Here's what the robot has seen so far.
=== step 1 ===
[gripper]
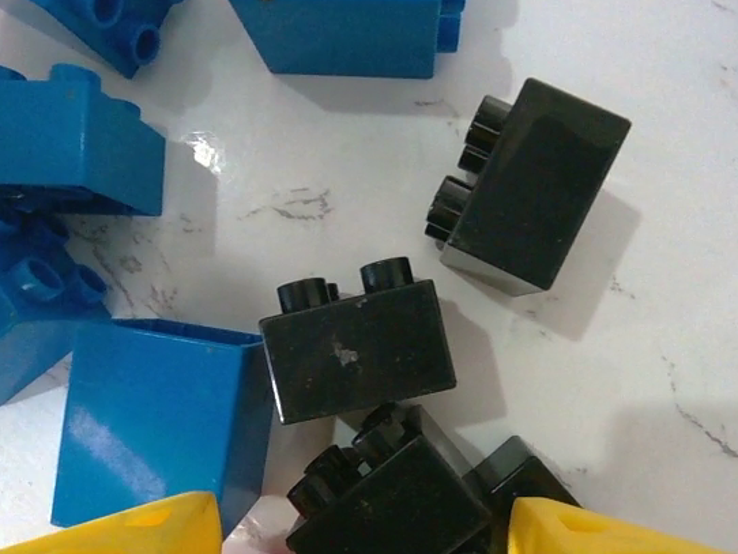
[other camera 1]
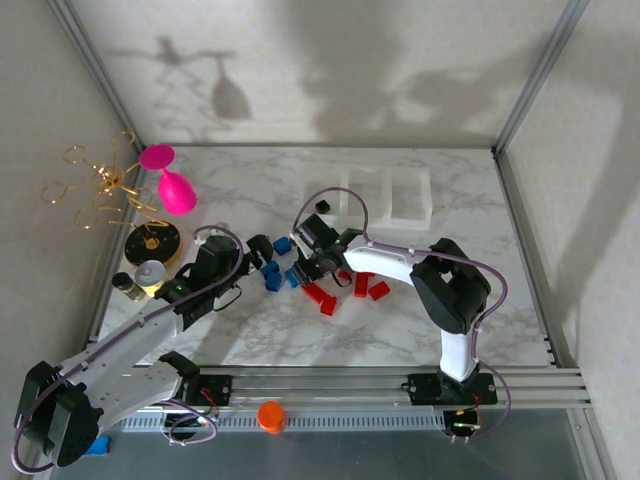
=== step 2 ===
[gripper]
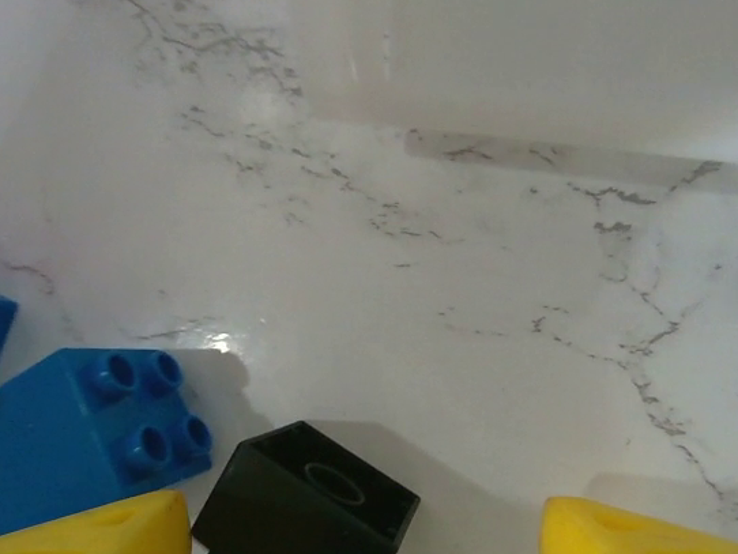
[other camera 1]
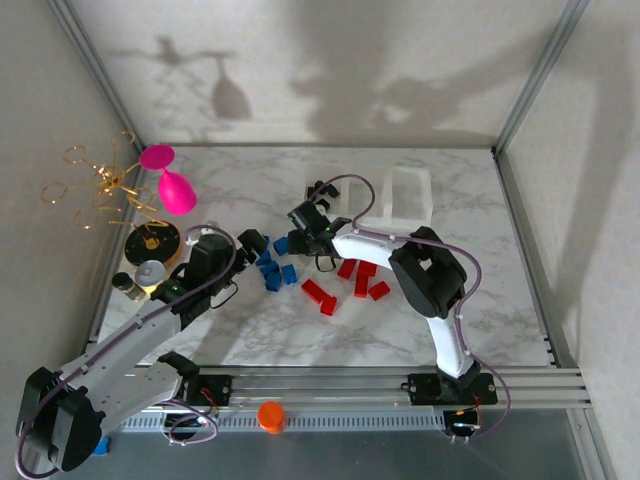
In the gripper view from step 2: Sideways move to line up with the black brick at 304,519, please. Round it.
1 cm to the left.
